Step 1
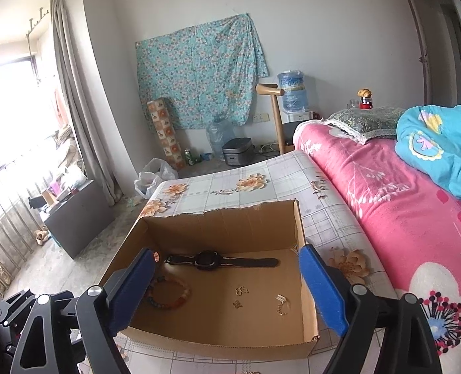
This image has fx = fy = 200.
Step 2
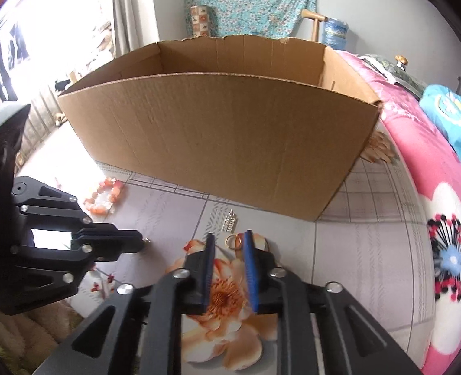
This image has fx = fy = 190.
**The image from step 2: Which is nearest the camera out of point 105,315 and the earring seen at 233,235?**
point 105,315

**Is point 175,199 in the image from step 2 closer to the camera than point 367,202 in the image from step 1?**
yep

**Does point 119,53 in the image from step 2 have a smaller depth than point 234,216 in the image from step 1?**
nope

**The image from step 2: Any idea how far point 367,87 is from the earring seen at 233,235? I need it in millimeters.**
139 mm

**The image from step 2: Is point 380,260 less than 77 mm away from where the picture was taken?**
nope

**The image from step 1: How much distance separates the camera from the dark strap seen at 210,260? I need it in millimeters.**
369 mm

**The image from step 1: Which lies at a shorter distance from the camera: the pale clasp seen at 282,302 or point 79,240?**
the pale clasp seen at 282,302

